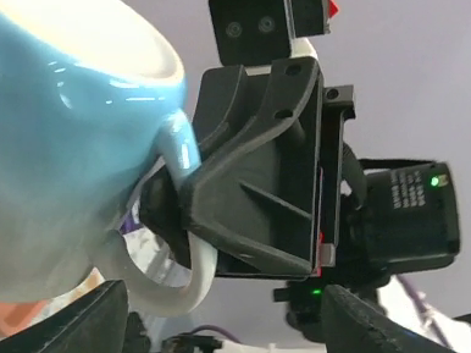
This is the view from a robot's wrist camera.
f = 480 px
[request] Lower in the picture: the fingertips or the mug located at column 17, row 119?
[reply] the fingertips
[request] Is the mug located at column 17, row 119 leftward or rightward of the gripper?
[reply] left
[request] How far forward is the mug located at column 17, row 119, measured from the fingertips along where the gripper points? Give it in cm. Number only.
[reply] 1.5
